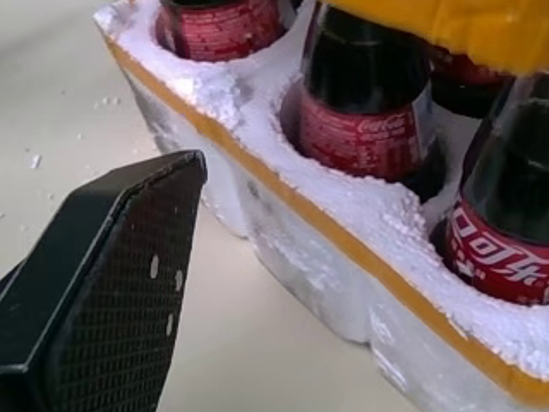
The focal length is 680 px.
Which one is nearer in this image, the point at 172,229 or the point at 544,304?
the point at 172,229

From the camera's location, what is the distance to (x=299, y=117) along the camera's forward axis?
0.890 ft

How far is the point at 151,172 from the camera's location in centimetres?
8.8

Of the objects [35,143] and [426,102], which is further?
[35,143]

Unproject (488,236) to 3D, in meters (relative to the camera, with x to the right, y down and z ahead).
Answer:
(0.064, 0.009, 0.198)

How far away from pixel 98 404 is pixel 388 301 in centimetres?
16.6

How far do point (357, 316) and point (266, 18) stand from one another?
0.427 ft

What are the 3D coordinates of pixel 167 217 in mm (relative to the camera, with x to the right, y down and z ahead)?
(-13, 1, 87)

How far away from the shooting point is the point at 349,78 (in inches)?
8.76

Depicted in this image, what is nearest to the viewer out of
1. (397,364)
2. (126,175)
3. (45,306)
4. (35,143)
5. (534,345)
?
(45,306)

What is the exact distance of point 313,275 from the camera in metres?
0.272

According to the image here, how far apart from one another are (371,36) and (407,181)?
60mm

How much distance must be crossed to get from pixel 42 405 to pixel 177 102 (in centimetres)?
22.3

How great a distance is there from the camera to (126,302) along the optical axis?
0.246ft

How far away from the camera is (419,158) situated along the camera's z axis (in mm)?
247

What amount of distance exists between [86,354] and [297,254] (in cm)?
20.7

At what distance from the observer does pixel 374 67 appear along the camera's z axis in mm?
218

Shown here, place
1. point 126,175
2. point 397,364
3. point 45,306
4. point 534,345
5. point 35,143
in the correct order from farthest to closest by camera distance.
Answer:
point 35,143
point 397,364
point 534,345
point 126,175
point 45,306

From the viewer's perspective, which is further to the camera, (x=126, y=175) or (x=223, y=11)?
(x=223, y=11)

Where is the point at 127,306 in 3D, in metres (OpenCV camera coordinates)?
(-0.015, 0.010, 0.075)

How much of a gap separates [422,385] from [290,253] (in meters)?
0.072

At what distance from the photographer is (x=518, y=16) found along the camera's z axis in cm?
9.9

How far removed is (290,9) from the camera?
30.3 centimetres
